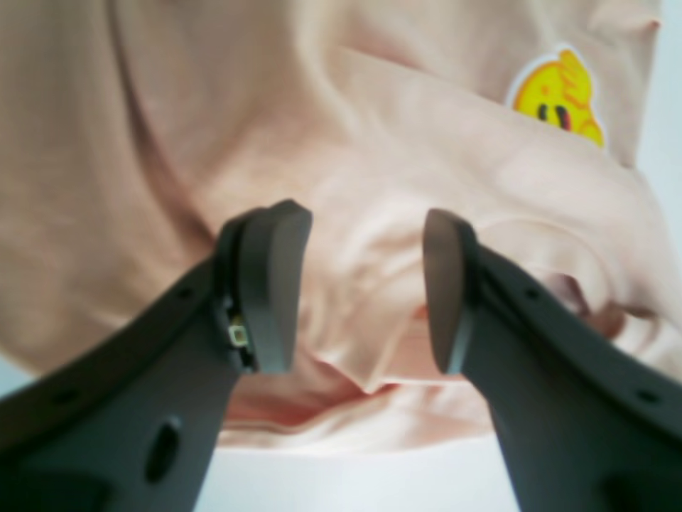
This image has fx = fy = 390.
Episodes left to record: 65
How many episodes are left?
65 episodes
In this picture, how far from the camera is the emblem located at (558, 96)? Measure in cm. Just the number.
21.3
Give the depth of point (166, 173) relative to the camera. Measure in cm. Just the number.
14.3
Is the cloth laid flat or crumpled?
The cloth is crumpled, with loose folds and wrinkles.
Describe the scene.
A crumpled, pale pinkish-beige cloth lies on a whitish surface. Two dark gripper fingers reach in from the bottom corners, and a yellow cartoon face is visible near the upper right.
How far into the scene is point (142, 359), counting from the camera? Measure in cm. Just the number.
6.4
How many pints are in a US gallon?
8 pints
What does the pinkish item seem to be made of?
It seems to be made of soft fabric.
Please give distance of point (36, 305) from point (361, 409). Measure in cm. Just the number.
12.2
